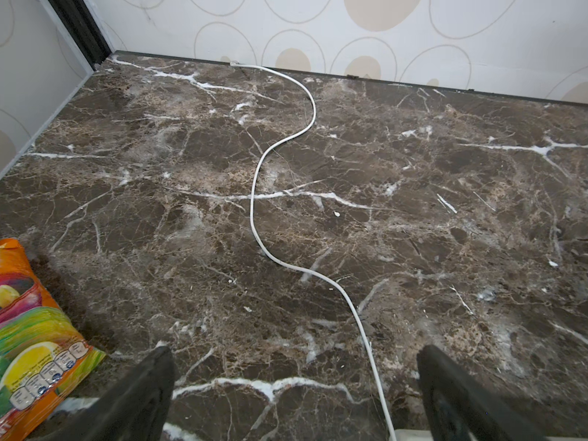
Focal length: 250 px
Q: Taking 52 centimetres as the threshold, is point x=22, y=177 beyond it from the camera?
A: no
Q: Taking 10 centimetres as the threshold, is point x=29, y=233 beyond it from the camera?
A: yes
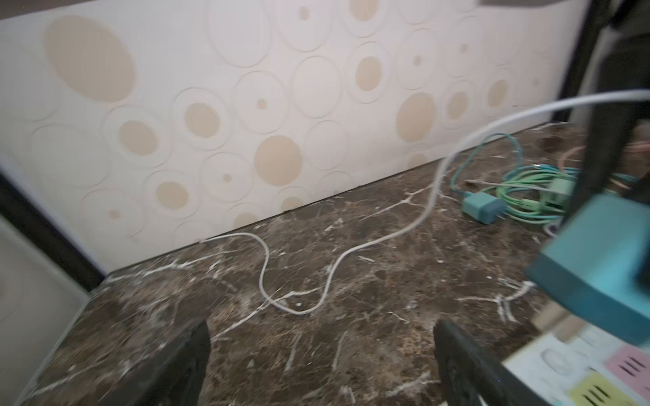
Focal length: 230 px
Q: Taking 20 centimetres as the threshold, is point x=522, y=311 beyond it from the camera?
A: yes
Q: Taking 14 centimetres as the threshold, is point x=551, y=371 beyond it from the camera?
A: yes
